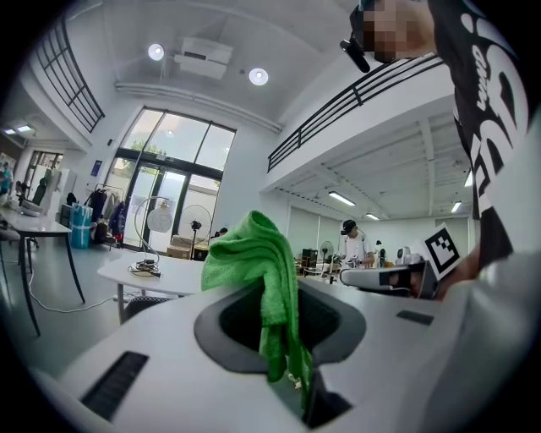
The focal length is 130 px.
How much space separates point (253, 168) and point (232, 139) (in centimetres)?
146.8

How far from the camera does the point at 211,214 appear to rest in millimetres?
3666

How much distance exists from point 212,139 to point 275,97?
2.51 metres

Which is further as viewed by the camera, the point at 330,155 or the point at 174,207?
the point at 174,207

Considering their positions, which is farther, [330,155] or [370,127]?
[330,155]

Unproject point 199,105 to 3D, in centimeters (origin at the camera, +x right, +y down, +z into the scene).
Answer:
(-244.1, -367.5, 312.6)

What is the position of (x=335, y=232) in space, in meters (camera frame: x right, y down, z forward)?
(3.143, 0.853, 5.977)

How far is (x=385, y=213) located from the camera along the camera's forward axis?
4.64 metres

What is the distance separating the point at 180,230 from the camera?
3.15m

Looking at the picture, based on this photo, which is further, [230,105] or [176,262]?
[230,105]

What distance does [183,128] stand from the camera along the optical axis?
3321 mm

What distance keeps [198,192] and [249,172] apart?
5.671ft

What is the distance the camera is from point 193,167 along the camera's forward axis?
11.161 ft

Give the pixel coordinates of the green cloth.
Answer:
[265,278]

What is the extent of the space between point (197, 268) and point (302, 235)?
4.49 m

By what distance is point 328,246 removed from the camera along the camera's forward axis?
539.2 cm

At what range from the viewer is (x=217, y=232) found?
9.438ft

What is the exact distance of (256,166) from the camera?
413.5cm
